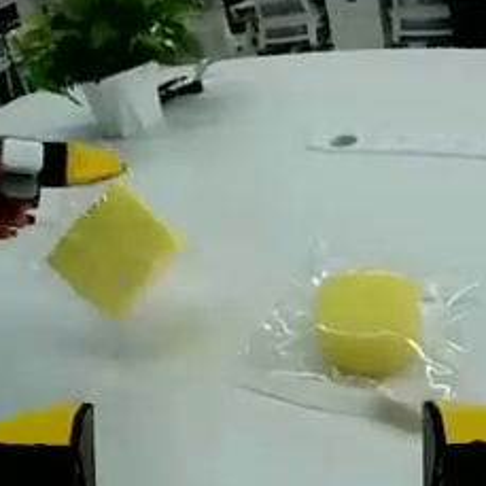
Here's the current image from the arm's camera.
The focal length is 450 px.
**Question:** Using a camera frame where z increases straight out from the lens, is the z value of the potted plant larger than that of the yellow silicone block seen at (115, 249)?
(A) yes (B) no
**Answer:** A

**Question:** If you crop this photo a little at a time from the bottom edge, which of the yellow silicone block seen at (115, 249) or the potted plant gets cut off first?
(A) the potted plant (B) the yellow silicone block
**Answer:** B

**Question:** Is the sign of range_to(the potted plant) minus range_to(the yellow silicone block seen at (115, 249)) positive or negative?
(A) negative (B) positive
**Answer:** B

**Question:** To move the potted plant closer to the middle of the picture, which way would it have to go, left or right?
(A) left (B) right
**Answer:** B

